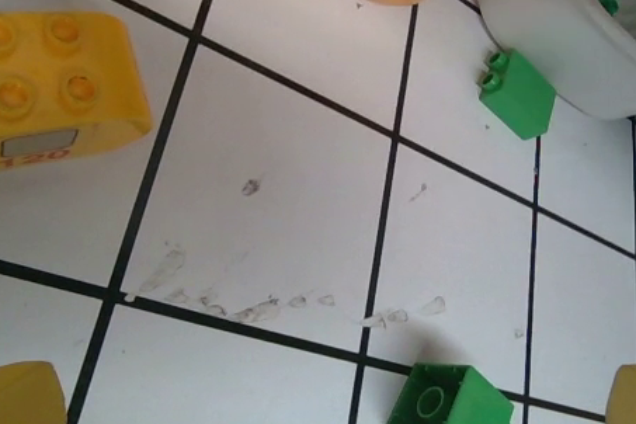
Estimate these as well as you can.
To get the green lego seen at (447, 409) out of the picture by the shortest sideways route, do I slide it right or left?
right
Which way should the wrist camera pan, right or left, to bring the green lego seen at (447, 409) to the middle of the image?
right
